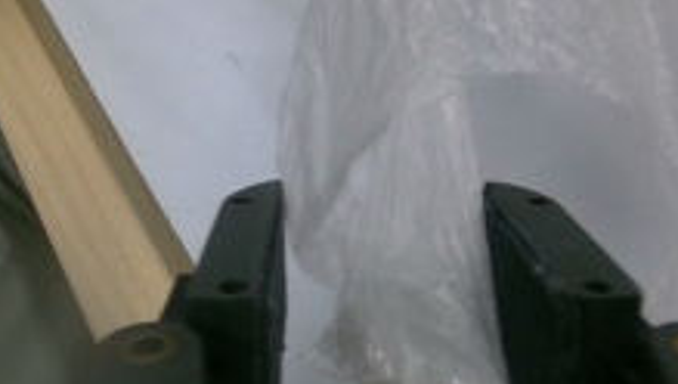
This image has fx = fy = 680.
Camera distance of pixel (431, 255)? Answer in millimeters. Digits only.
105

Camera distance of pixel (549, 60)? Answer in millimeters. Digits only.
174

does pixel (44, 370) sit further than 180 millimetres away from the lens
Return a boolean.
true

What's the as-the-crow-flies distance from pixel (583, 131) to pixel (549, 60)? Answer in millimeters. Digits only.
20

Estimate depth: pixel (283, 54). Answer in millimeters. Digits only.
182

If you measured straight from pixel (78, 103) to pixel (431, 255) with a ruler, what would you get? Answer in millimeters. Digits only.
118

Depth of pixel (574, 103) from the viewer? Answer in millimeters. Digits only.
174

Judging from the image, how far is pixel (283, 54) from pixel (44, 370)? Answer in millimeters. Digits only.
152

